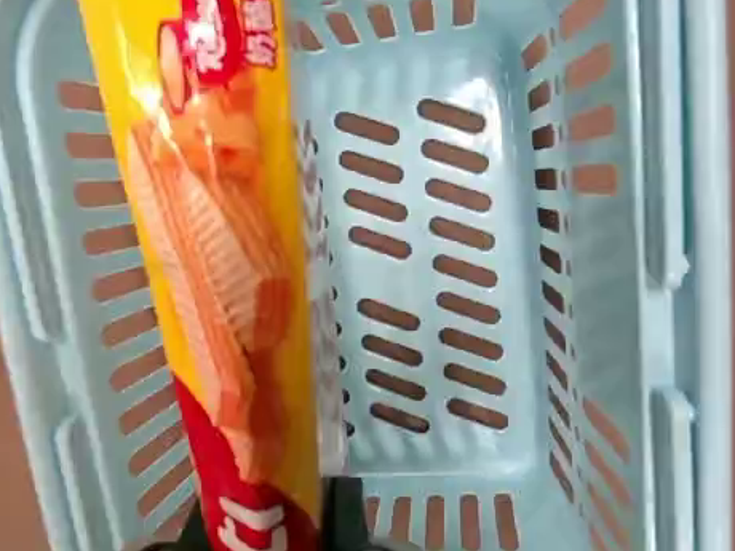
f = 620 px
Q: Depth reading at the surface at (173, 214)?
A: 0.083 meters
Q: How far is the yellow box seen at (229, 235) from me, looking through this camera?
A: 0.083 meters
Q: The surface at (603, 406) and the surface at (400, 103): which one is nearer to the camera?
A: the surface at (603, 406)
